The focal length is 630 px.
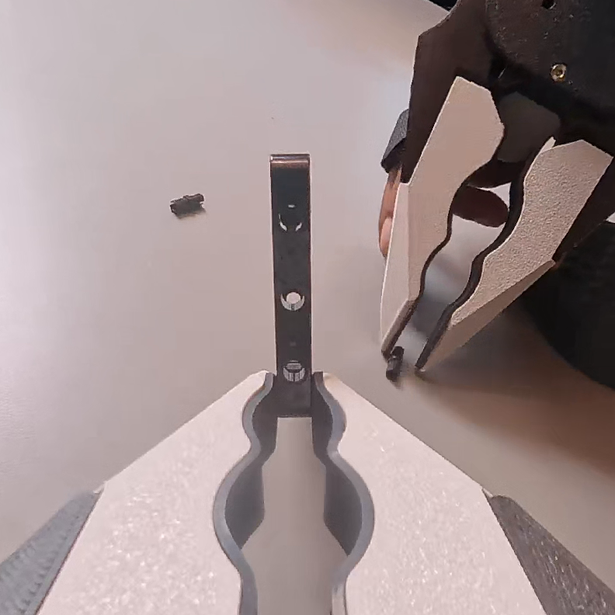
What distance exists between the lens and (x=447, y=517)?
8.8 cm

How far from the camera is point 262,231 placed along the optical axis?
11.73 inches

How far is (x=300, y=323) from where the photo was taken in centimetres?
13.6

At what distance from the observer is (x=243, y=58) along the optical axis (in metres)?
0.418

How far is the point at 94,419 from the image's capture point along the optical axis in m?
0.192

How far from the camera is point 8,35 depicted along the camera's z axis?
0.340 meters

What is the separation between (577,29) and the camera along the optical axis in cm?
24.4
